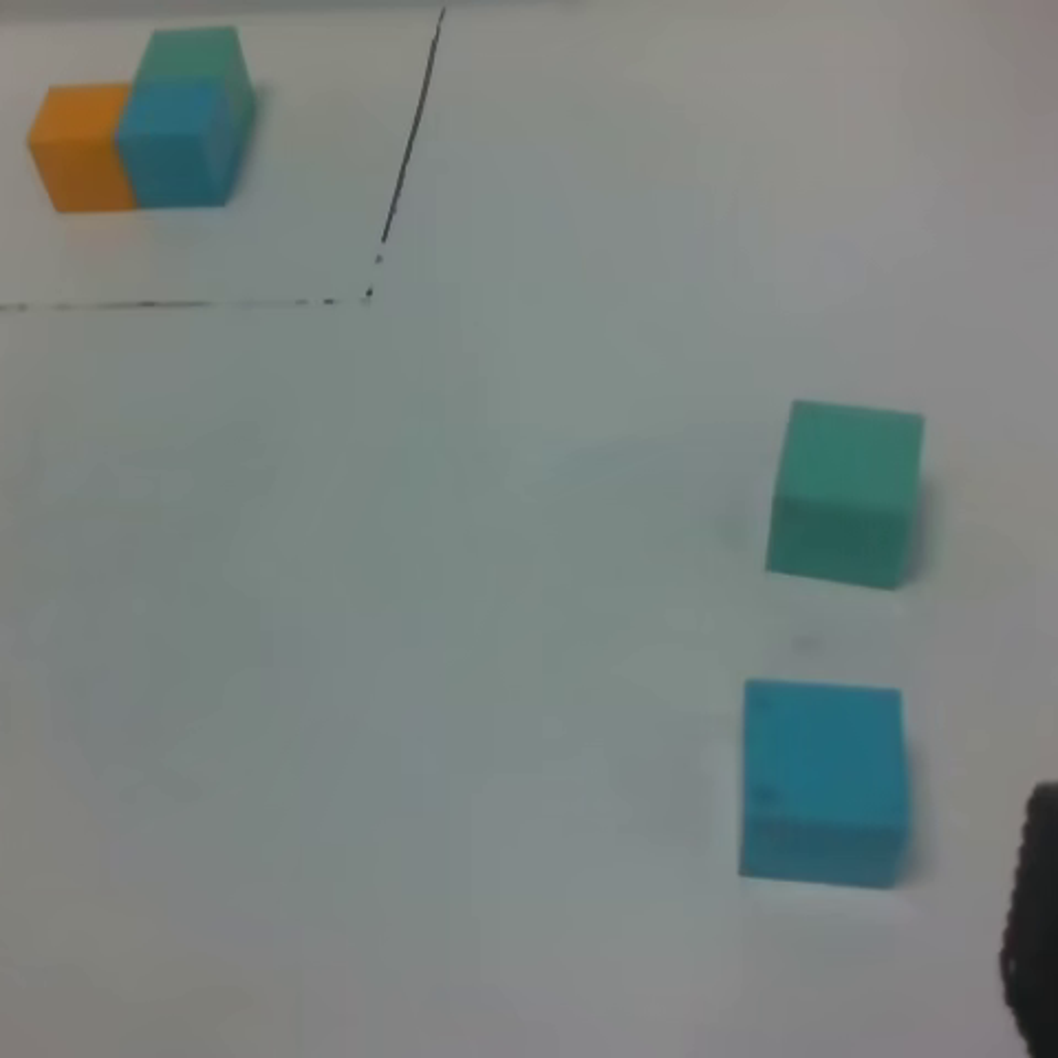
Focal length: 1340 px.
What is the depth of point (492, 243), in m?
0.538
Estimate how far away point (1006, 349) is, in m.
0.465
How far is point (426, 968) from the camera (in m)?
0.352
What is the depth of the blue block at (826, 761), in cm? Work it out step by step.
Real size ≈ 5.0 cm
Edges: (824, 881), (828, 685)
Apparent size = √((828 − 824)² + (881 − 685)²) = 196 px
Distance = focal length × real size ÷ apparent size = 1340 × 5.0 ÷ 196 = 34.2 cm
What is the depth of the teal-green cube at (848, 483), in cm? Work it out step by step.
Real size ≈ 5.2 cm
Edges: (834, 581), (859, 409)
Apparent size = √((859 − 834)² + (581 − 409)²) = 174 px
Distance = focal length × real size ÷ apparent size = 1340 × 5.2 ÷ 174 = 40.0 cm
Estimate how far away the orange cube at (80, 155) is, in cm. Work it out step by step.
Real size ≈ 5.2 cm
Edges: (77, 84), (84, 210)
Apparent size = √((84 − 77)² + (210 − 84)²) = 126 px
Distance = focal length × real size ÷ apparent size = 1340 × 5.2 ÷ 126 = 55.3 cm
